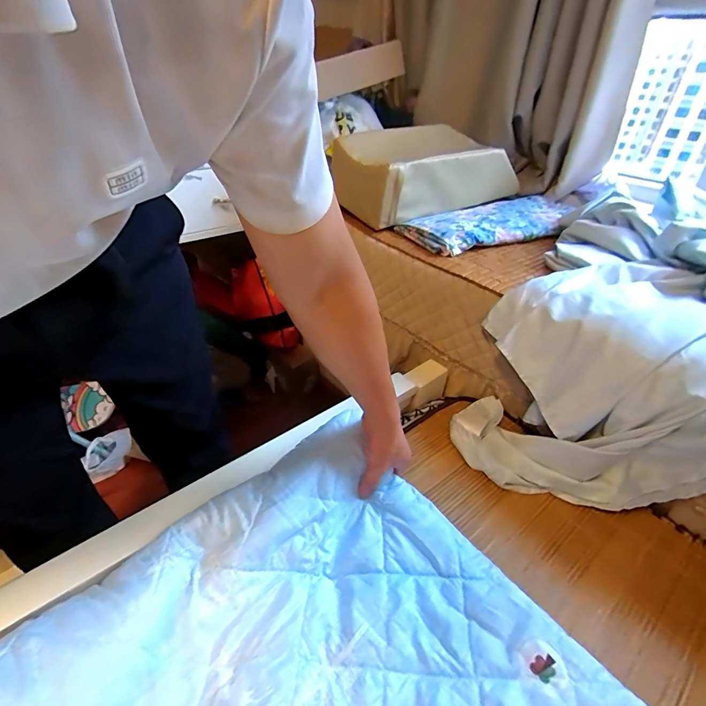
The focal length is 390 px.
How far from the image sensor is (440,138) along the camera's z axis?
3.670ft

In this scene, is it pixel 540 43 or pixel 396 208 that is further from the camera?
pixel 540 43

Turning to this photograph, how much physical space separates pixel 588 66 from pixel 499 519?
45.79 inches

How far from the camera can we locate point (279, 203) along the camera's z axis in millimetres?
295

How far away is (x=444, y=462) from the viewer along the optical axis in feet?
2.483

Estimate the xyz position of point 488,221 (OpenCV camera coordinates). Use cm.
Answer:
(33.2, -32.1, 96.2)

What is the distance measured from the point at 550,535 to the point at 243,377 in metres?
1.051

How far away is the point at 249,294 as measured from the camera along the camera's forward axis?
1269 millimetres

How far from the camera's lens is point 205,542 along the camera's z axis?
1.622ft

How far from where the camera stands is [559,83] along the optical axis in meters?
1.114

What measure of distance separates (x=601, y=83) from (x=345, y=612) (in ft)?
4.438

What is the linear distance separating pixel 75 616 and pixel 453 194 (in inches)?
42.47

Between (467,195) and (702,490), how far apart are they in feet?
2.722

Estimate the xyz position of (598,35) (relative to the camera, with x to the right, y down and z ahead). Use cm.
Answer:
(62.7, -81.1, 100.3)

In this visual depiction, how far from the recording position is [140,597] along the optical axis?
0.429 meters

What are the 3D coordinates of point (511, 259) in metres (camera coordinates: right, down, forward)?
(0.346, -0.204, 0.859)

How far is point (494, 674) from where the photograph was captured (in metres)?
0.432

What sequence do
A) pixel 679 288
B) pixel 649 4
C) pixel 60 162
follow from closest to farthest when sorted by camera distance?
1. pixel 60 162
2. pixel 679 288
3. pixel 649 4

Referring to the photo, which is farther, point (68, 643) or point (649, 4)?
point (649, 4)

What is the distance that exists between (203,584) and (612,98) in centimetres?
140.9

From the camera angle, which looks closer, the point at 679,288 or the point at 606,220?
the point at 679,288

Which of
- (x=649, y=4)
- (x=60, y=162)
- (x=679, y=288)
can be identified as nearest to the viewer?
(x=60, y=162)

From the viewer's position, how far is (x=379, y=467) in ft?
1.809
